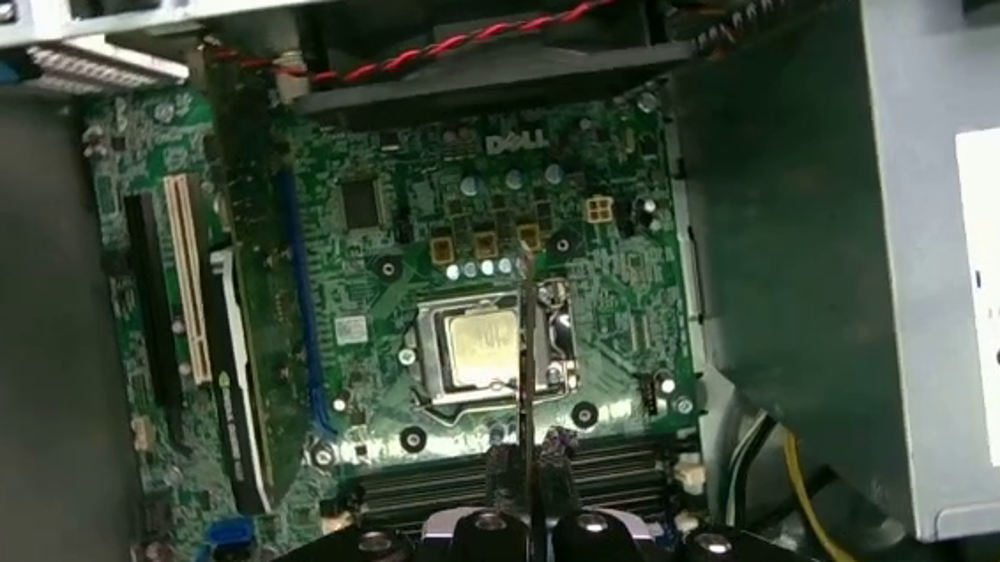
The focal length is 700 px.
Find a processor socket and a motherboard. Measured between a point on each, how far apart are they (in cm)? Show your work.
Processor socket: pixel (469, 333), depth ≈ 29.6 cm
Motherboard: pixel (322, 301), depth ≈ 30.0 cm
Difference across the image ≈ 6.4 cm
Depth difference = 30.0 − 29.6 = 0.4 cm
Straight-line distance = √(difference across the image² + depth difference²) = √(6.4² + 0.4²) = 6.4 cm
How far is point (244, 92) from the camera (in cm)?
25.5
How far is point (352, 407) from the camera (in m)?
0.302
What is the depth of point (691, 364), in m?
0.305
